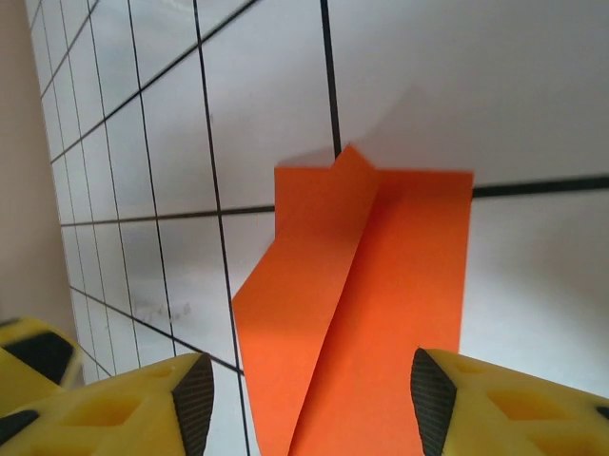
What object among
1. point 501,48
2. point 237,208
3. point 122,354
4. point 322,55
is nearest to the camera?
point 501,48

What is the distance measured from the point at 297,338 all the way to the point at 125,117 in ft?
0.865

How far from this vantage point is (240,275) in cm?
22.0

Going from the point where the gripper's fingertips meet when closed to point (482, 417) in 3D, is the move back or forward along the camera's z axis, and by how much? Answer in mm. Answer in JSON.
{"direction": "back", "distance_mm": 33}

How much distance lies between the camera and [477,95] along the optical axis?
11.0 cm

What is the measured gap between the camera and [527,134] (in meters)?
0.102

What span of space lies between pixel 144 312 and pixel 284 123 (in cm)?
26.3

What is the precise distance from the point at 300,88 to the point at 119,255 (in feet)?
1.013

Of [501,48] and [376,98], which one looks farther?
[376,98]

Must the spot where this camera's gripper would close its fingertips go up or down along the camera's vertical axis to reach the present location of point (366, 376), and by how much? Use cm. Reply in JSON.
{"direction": "down", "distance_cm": 2.6}

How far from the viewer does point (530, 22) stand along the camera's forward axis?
0.098m

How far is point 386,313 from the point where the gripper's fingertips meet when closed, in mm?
60

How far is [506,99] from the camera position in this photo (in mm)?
105

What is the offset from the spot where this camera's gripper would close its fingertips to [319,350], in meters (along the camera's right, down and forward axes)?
(0.005, 0.017, 0.071)

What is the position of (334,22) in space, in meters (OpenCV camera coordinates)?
(0.012, -0.082, 0.145)

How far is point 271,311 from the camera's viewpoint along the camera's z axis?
174 millimetres

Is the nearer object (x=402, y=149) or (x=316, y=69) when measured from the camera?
(x=402, y=149)

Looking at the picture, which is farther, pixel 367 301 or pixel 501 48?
pixel 367 301

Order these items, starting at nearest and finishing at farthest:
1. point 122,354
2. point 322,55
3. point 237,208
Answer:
point 322,55
point 237,208
point 122,354

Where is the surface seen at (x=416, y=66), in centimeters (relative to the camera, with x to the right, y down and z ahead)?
(3.7, -5.5, 12.3)

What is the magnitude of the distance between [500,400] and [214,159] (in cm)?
19.3

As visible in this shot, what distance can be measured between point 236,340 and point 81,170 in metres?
0.355

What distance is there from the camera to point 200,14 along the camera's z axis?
215mm

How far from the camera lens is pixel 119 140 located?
0.343 metres

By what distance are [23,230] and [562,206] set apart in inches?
28.63

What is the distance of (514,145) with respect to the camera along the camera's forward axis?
105 mm

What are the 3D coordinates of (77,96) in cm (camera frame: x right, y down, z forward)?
(-26.1, -15.7, 42.9)
